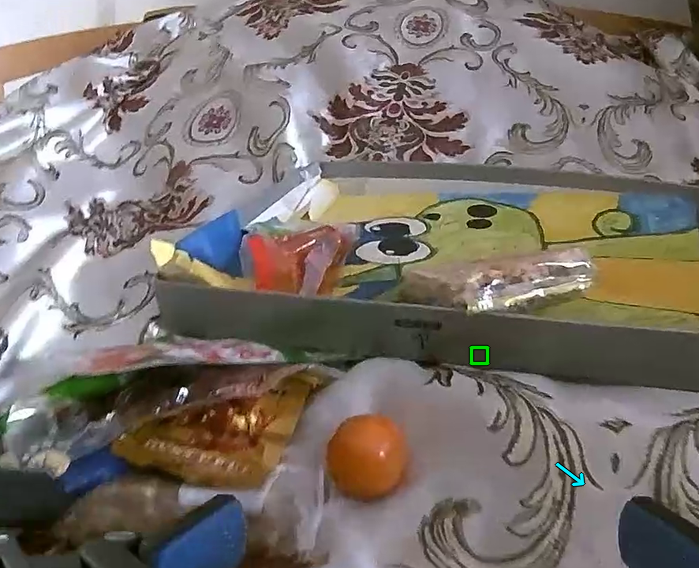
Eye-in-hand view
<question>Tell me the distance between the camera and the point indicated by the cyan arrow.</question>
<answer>Around 19.4cm.</answer>
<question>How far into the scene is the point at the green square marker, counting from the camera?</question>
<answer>Around 26.9cm.</answer>
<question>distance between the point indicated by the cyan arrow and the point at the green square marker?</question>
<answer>Around 8.8cm.</answer>
